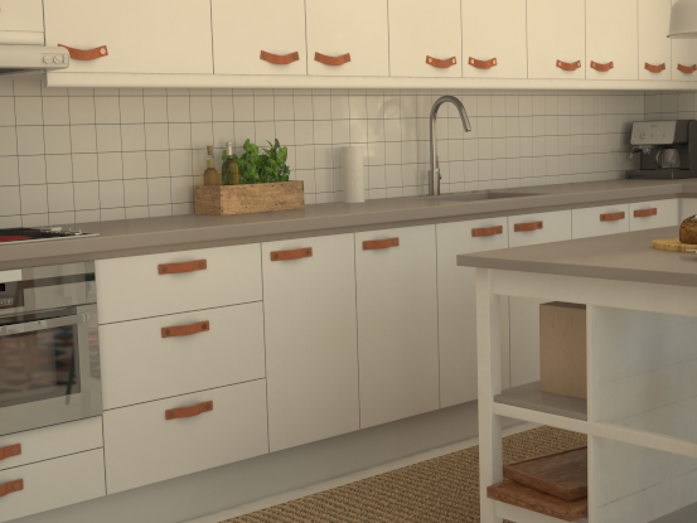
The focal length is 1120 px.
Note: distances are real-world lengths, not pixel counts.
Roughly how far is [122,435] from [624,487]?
1.43m

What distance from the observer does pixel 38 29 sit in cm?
327

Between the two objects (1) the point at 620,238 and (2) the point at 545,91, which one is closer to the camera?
(1) the point at 620,238

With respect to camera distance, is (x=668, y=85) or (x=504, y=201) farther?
(x=668, y=85)

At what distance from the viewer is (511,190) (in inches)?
194

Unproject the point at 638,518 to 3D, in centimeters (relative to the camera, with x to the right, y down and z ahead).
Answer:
(77, 68, 297)

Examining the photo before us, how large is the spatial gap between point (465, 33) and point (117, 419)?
2155 millimetres

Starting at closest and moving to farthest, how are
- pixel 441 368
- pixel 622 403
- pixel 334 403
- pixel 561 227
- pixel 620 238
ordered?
pixel 622 403 < pixel 620 238 < pixel 334 403 < pixel 441 368 < pixel 561 227

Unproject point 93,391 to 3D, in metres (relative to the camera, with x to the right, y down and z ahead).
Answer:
(-0.73, 0.37, 3.20)

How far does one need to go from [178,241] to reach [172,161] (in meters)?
0.73

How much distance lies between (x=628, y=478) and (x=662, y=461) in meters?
0.16

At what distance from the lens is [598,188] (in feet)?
16.1

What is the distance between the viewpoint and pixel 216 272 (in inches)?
137

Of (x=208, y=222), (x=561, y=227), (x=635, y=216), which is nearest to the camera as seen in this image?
(x=208, y=222)

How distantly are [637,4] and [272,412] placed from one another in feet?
9.19

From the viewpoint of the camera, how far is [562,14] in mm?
4871

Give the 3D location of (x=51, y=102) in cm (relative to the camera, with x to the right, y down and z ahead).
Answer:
(-98, -52, 367)

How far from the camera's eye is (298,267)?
12.1ft

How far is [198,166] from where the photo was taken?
407cm

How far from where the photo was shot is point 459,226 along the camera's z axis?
419cm

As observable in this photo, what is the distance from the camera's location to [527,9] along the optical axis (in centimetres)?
471

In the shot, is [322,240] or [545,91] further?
[545,91]

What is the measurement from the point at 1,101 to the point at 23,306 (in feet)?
2.78
